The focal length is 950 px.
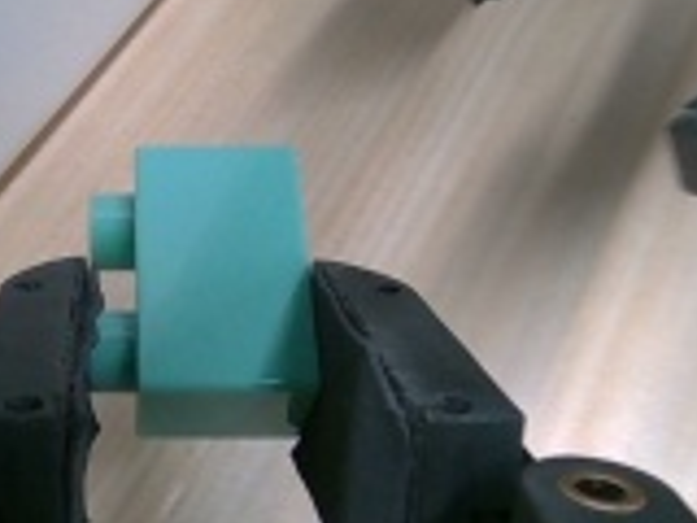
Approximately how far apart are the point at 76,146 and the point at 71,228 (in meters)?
0.02

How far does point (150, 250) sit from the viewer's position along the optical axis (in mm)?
92

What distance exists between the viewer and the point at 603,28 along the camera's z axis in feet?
0.69

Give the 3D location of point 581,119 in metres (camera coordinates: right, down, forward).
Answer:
(0.042, -0.026, 0.194)

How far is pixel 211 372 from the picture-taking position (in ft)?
0.29

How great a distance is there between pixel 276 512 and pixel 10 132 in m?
0.07

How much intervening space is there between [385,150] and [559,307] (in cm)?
4.0

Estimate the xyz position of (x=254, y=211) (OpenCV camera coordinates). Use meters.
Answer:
(-0.010, -0.005, 0.098)

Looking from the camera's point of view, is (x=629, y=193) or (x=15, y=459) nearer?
(x=15, y=459)

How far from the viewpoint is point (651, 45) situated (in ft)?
0.69

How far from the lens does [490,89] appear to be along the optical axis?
192 mm

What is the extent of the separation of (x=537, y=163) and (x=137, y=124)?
0.07 meters

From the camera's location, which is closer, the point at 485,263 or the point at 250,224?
the point at 250,224

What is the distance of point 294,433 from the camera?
0.10 metres

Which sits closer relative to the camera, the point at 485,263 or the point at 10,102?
the point at 10,102

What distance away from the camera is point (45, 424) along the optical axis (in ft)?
0.23

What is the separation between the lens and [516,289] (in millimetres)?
169

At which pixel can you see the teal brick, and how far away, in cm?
(224,298), 9.2 cm
